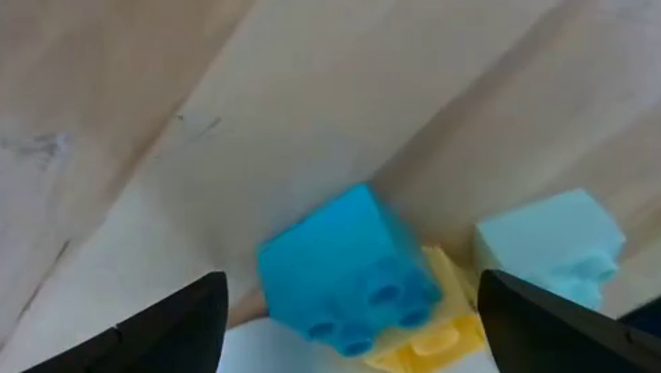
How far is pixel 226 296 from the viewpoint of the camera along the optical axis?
0.104 m

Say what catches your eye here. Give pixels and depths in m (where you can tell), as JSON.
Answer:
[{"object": "pale teal brick", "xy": [553, 247], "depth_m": 0.113}, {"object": "blue brick", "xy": [346, 286], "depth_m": 0.089}, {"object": "yellow brick", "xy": [434, 339]}]

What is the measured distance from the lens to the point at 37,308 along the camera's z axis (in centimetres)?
10.4

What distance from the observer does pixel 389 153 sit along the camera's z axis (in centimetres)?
9.9

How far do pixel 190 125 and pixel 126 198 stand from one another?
0.022 m

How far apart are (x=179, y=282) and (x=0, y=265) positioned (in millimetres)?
39

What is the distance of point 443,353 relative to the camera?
125 millimetres

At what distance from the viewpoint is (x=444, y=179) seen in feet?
0.360

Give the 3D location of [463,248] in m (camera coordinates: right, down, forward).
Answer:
(0.041, 0.019, 0.135)

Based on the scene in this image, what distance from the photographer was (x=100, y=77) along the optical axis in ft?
0.228

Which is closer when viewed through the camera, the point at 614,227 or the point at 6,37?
the point at 6,37

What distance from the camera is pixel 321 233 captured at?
97mm

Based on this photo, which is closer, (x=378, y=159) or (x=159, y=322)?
(x=159, y=322)

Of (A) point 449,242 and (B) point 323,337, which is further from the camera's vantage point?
(A) point 449,242

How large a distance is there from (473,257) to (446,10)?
0.080m

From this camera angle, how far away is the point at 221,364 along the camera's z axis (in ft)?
0.383

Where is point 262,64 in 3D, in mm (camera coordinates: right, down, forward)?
(-12, -21, 76)

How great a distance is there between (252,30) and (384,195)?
0.173 feet
